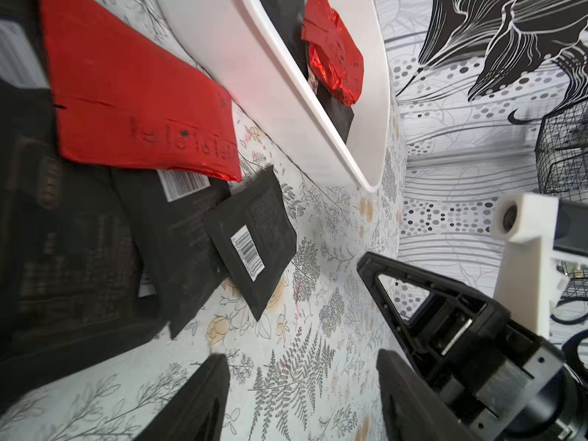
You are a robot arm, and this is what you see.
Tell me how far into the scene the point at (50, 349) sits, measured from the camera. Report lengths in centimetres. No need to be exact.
I'd say 8 centimetres.
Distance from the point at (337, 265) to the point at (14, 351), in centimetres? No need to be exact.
roughly 30 centimetres
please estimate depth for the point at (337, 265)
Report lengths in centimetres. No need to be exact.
Roughly 33 centimetres.
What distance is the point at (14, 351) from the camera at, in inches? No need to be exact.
About 3 inches from the camera.
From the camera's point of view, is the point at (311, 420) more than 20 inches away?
No.
